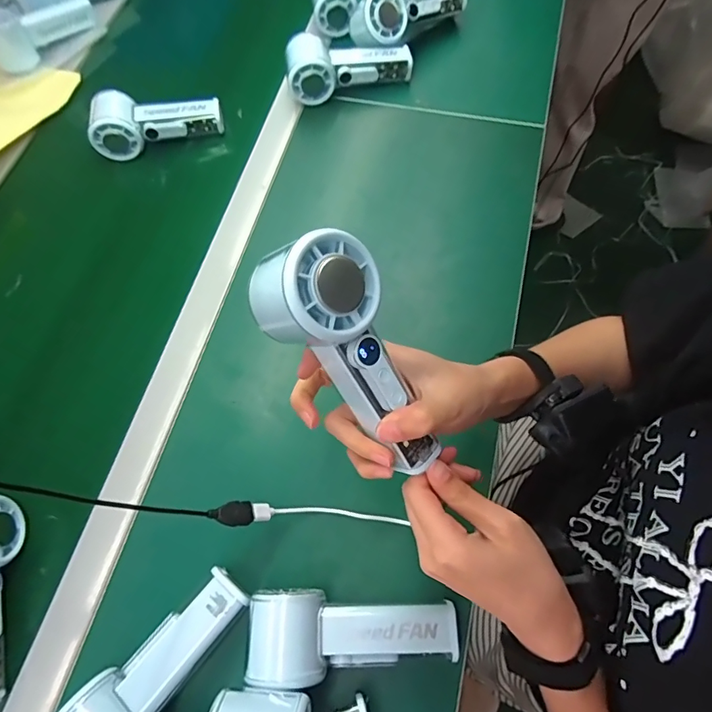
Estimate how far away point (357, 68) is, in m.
0.550
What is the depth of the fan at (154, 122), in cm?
57.2
